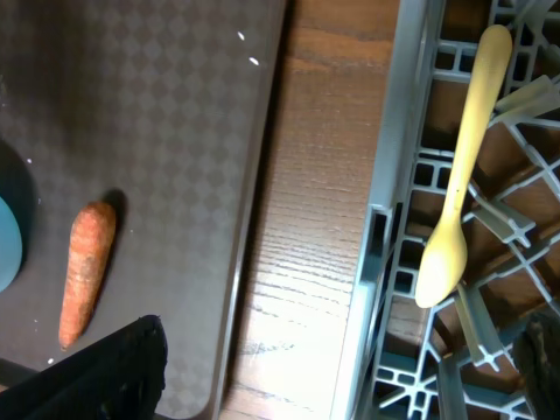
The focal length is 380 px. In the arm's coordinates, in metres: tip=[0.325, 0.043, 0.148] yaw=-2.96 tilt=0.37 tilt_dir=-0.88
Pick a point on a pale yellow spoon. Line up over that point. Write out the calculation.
Pale yellow spoon: pixel (445, 256)
Where the gripper would land: (363, 280)
Error right in the picture ≈ 0.037 m
Error up in the picture ≈ -0.003 m
Picture right, in the arm's axes = (cos(yaw), sin(yaw)) = (cos(-2.96), sin(-2.96)) = (-0.984, -0.181)
Picture up, in the arm's axes = (-sin(yaw), cos(yaw)) = (0.181, -0.984)
Move = error right × picture right + error up × picture up = 0.037 × (-0.984, -0.181) + (-0.003) × (0.181, -0.984) = (-0.037, -0.004) m
Target = tip + move = (0.325, 0.043) + (-0.037, -0.004) = (0.288, 0.039) m
Length of the move = √((-0.037)² + (-0.004)²) = 0.037 m
Lined up before moving (within 0.02 m)? 0.037 ≥ 0.02, so no
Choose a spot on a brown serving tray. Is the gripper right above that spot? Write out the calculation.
Brown serving tray: pixel (118, 86)
Where the gripper would land: (363, 280)
Error right in the picture ≈ -0.191 m
Error up in the picture ≈ 0.102 m
Picture right, in the arm's axes = (cos(yaw), sin(yaw)) = (cos(-2.96), sin(-2.96)) = (-0.984, -0.181)
Picture up, in the arm's axes = (-sin(yaw), cos(yaw)) = (0.181, -0.984)
Move = error right × picture right + error up × picture up = -0.191 × (-0.984, -0.181) + 0.102 × (0.181, -0.984) = (0.206, -0.066) m
Target = tip + move = (0.325, 0.043) + (0.206, -0.066) = (0.531, -0.023) m
Length of the move = √(0.206² + (-0.066)²) = 0.216 m
Lined up (within 0.02 m)? 0.216 ≥ 0.02, so no
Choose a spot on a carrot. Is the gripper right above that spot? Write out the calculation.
Carrot: pixel (91, 237)
Where the gripper would land: (363, 280)
Error right in the picture ≈ -0.201 m
Error up in the picture ≈ -0.004 m
Picture right, in the arm's axes = (cos(yaw), sin(yaw)) = (cos(-2.96), sin(-2.96)) = (-0.984, -0.181)
Picture up, in the arm's axes = (-sin(yaw), cos(yaw)) = (0.181, -0.984)
Move = error right × picture right + error up × picture up = -0.201 × (-0.984, -0.181) + (-0.004) × (0.181, -0.984) = (0.197, 0.040) m
Target = tip + move = (0.325, 0.043) + (0.197, 0.040) = (0.522, 0.083) m
Length of the move = √(0.197² + 0.040²) = 0.201 m
Lined up (within 0.02 m)? 0.201 ≥ 0.02, so no
